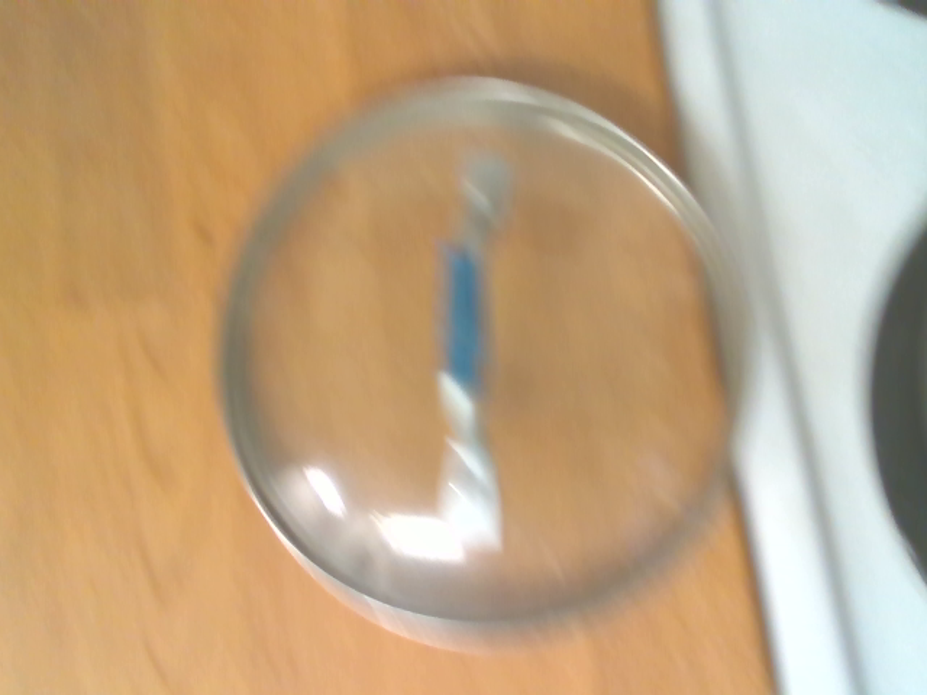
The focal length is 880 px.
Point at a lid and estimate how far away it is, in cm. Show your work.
Location: (484, 322)
Opposite edges: (426, 617), (538, 91)
Apparent span = √((538 − 426)² + (617 − 91)²) = 538 px
Physical span ≈ 16.5 cm
Distance = focal length × physical span / apparent span = 880 × 16.5 / 538 = 27.0 cm
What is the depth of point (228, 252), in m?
0.29
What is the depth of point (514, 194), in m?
0.28
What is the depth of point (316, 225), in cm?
28.3
